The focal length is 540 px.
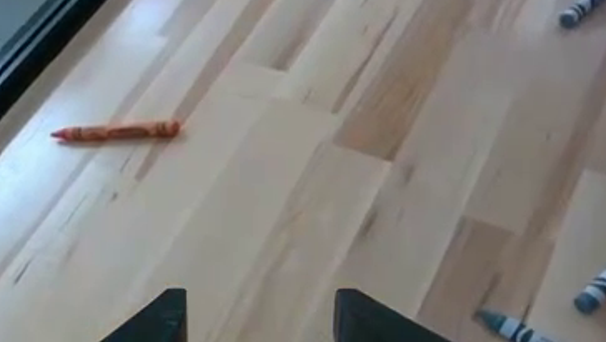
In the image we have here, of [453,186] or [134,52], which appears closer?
[453,186]

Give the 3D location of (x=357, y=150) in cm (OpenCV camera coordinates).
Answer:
(3.0, -1.1, 32.4)

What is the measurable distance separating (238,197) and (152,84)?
122mm

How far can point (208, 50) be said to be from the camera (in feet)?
1.282

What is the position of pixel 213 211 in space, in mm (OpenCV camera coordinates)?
(-52, 23, 310)

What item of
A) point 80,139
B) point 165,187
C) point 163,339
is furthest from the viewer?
point 80,139

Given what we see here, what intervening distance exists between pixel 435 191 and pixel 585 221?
7.0cm

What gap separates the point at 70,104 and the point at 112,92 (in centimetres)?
3.2

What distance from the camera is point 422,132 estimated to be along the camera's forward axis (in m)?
0.327

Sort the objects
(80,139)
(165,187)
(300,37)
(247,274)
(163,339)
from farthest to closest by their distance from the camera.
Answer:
(300,37), (80,139), (165,187), (247,274), (163,339)

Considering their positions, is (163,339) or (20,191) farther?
(20,191)

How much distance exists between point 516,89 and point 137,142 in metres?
0.232

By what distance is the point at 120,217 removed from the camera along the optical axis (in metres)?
0.313

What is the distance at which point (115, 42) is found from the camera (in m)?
0.411

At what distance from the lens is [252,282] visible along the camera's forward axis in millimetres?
280

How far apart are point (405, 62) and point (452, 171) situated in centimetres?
8.7

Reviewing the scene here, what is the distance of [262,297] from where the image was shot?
275 mm

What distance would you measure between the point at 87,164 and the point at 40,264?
0.075m

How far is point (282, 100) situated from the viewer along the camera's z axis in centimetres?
35.4

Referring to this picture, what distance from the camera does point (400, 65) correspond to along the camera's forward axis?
0.360m

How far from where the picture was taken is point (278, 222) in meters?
0.301

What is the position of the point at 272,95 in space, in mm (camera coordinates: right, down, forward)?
(-21, -48, 358)

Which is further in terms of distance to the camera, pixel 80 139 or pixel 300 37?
pixel 300 37
